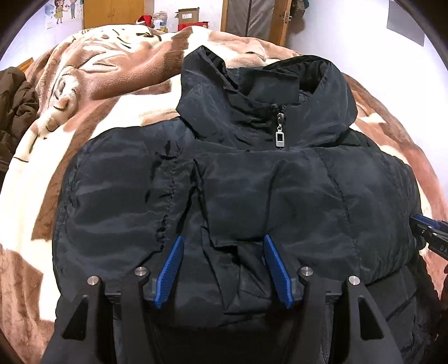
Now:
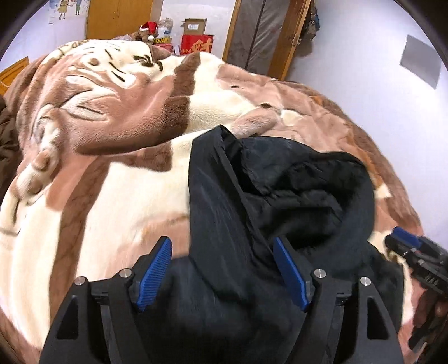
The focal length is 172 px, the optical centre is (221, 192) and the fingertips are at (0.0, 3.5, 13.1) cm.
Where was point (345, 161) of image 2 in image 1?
[311, 61]
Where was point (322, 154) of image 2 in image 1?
[291, 60]
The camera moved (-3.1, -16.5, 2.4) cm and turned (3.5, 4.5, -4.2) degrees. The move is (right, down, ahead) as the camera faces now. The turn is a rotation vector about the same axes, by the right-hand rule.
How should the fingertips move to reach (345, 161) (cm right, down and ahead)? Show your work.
Same point in image 1: (311, 61)
Lens distortion: too large to triangulate
Depth ≈ 21.6 cm
Right of the camera ≈ 19.5 cm
Down from the camera ≈ -4.9 cm
Offset = (right, down, depth) − fingertips = (19.5, -4.9, 21.6) − (0.0, 3.5, 13.1) = (19.5, -8.4, 8.5) cm
Between the fingers? no
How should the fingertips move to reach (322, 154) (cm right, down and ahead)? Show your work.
Same point in image 1: (291, 60)
Lens distortion: too large to triangulate
Depth ≈ 23.4 cm
Right of the camera ≈ 16.1 cm
Down from the camera ≈ -5.9 cm
Offset = (right, down, depth) − fingertips = (16.1, -5.9, 23.4) − (0.0, 3.5, 13.1) = (16.1, -9.4, 10.3) cm
Between the fingers? no
